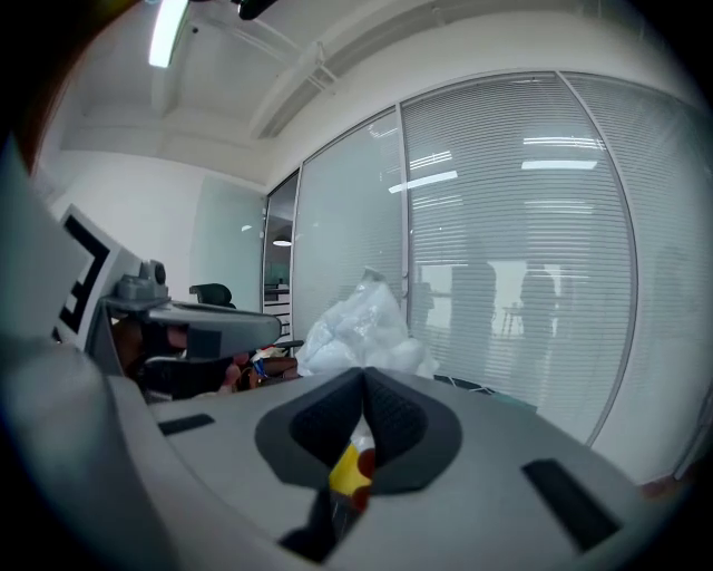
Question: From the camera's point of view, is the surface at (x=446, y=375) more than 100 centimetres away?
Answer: nope

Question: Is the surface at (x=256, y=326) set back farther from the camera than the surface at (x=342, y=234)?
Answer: nope

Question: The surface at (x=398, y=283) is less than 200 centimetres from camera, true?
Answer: yep

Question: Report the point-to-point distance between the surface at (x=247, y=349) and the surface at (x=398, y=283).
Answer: 77.3 centimetres

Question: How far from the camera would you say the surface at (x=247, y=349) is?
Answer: 10.4 centimetres

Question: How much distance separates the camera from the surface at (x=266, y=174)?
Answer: 198.2 centimetres

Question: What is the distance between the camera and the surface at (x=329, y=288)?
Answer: 113.2 centimetres

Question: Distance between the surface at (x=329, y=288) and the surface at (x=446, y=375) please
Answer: 85.8 centimetres

